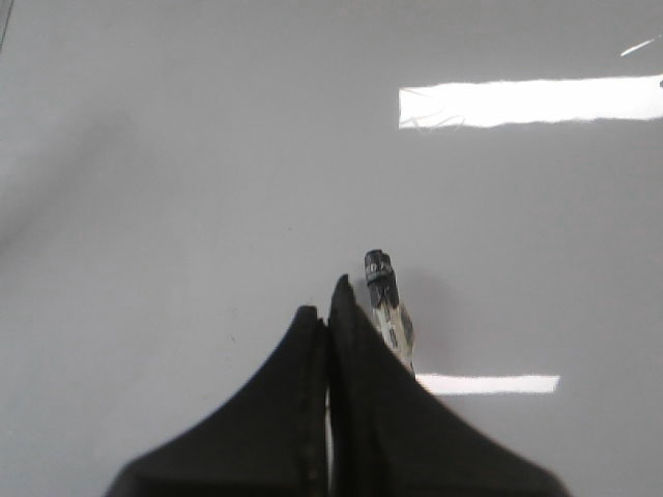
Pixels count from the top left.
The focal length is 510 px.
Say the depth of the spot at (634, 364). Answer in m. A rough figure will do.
0.37 metres
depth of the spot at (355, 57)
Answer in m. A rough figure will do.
0.46 metres
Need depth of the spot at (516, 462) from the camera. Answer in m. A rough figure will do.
0.06 metres
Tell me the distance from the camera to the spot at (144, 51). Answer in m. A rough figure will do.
0.46 metres
